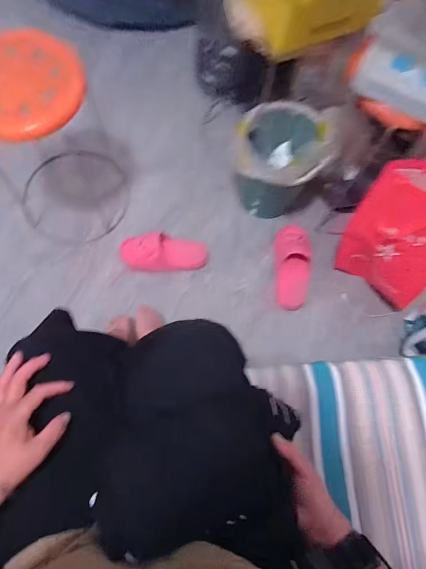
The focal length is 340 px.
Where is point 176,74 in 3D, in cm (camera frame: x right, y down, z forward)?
(-15.1, -77.2, 141.7)

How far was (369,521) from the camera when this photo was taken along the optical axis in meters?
0.460

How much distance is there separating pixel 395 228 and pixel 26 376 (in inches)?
35.38

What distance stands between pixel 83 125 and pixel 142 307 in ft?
1.922

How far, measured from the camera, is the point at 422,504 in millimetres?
474

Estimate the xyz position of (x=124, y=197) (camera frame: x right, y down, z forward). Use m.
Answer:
(-0.304, -0.277, 1.177)

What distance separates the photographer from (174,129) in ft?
4.550

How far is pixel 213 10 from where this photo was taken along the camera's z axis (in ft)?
4.347

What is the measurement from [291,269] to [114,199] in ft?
2.027

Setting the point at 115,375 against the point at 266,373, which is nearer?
the point at 115,375

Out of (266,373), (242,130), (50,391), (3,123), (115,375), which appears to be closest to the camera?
(50,391)

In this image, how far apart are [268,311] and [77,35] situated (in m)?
1.263

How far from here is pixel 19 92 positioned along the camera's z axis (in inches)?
30.93

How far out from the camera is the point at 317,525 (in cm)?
34.7

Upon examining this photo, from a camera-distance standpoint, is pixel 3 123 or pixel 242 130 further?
pixel 242 130

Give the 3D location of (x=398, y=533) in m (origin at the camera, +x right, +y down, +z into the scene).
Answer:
(0.259, 0.351, 0.460)

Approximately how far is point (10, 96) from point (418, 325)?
1.200 m

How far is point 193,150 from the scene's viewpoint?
4.657 feet

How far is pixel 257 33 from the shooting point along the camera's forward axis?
3.056ft

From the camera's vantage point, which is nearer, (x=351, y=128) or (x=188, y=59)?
(x=351, y=128)

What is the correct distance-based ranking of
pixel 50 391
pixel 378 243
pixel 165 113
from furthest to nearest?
pixel 165 113
pixel 378 243
pixel 50 391

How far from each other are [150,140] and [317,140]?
1.979 feet

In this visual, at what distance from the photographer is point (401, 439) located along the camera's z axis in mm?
501
